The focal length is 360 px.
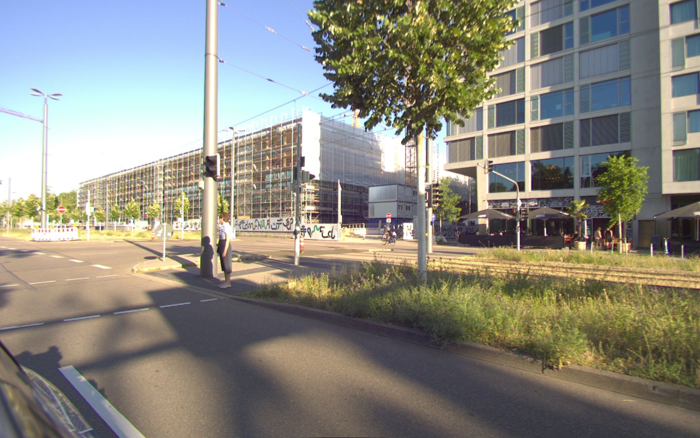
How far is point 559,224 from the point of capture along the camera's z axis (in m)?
37.2

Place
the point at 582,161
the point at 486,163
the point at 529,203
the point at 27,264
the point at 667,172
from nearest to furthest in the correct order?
the point at 27,264, the point at 667,172, the point at 582,161, the point at 529,203, the point at 486,163

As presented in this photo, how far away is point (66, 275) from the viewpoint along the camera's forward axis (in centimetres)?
1056

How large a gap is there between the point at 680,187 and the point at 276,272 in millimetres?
32238

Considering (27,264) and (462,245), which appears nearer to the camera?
(27,264)

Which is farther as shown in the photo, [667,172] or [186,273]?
[667,172]

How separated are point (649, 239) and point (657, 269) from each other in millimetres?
25130

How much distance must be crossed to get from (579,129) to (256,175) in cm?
5670

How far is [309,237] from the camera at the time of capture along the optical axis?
157ft

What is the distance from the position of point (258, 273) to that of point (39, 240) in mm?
30966

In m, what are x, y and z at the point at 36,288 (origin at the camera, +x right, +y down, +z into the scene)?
(-7.28, 1.62, 8.60)

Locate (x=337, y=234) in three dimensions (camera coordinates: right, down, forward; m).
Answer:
(-0.86, 1.96, 44.36)

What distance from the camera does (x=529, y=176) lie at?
36.2 m

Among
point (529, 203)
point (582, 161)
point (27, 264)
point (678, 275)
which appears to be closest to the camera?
point (678, 275)

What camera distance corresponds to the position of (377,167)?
79498mm

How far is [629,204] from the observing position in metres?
24.6

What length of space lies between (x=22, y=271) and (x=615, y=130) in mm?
40676

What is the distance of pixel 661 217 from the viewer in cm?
2954

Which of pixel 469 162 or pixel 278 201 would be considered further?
pixel 278 201

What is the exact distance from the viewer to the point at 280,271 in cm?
1057

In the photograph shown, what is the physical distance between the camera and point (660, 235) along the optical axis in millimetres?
28599

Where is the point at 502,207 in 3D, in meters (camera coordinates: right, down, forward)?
(16.49, -0.99, 37.96)

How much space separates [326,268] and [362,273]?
235 centimetres
